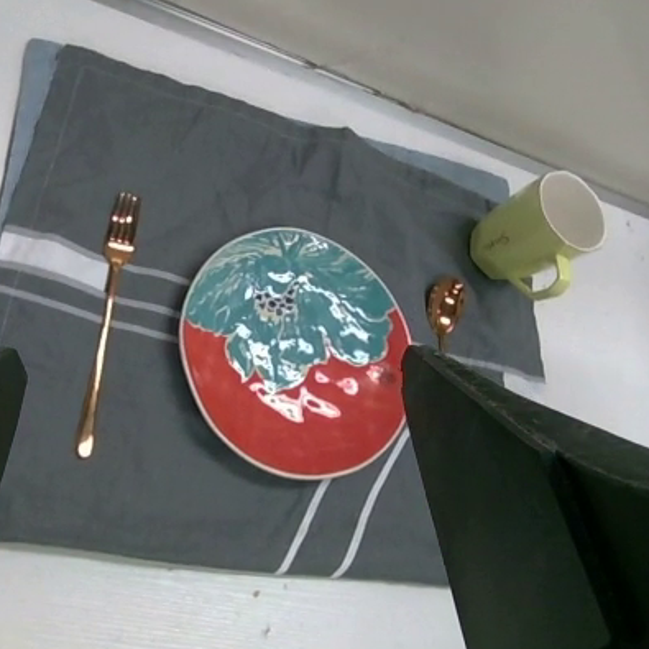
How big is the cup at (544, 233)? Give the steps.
Physical span ≈ 11.7 cm
Opposite edges: (500, 279), (589, 189)
Span in pixels = sqrt((589 - 500)^2 + (279 - 189)^2) = 127 px
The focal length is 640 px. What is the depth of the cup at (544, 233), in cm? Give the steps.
Depth = focal length * physical span / span in pixels = 640 * 11.7 / 127 = 59.0 cm
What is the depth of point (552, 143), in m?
0.77
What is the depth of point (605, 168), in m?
0.80
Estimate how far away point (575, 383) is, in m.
0.67
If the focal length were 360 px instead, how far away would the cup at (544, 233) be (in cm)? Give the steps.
Depth = focal length * physical span / span in pixels = 360 * 11.7 / 127 = 33.2 cm
